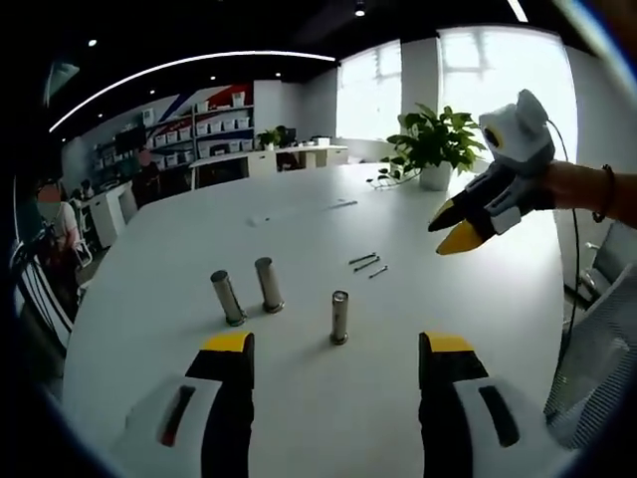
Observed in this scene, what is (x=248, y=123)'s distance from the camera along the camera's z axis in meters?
4.266

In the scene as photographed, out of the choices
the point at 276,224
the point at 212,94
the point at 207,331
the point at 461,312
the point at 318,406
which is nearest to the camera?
the point at 318,406

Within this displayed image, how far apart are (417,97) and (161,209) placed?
118.87 inches

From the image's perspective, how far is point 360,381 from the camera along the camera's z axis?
158 millimetres

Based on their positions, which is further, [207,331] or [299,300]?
[299,300]

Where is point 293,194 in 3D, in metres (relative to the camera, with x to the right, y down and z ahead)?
(-0.123, -0.153, 0.659)

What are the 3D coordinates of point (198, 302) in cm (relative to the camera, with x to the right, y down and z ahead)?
(-18.0, 8.1, 23.6)

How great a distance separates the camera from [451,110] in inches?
24.44

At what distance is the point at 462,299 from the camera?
244 mm

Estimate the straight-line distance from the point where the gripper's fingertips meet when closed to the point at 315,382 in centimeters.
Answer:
8.1

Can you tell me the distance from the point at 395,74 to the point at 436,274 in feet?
11.664

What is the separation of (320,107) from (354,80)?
1.318 meters

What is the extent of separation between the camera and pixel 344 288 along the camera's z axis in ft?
0.897

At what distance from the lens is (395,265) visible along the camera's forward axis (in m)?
0.320

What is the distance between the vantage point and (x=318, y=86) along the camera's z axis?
414.7 centimetres

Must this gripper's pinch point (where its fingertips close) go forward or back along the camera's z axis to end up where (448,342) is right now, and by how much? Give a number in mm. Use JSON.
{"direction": "back", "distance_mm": 30}

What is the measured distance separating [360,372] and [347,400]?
32 millimetres

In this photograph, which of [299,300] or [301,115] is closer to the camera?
[299,300]

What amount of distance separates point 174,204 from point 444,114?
1109 millimetres

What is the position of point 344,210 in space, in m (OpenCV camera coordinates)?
(0.034, -0.080, 0.528)

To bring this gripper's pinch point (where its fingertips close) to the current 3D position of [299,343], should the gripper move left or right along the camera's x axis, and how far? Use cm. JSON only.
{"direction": "left", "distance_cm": 3.7}

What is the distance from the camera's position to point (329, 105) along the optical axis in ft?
13.259

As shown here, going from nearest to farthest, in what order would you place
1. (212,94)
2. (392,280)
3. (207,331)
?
(207,331)
(392,280)
(212,94)

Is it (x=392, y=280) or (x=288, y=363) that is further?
(x=392, y=280)

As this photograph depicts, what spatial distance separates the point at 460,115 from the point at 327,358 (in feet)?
2.828

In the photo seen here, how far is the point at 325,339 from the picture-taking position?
20.2 cm

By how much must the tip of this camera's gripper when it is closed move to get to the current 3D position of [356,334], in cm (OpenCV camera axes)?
(2.3, 3.9, 9.3)
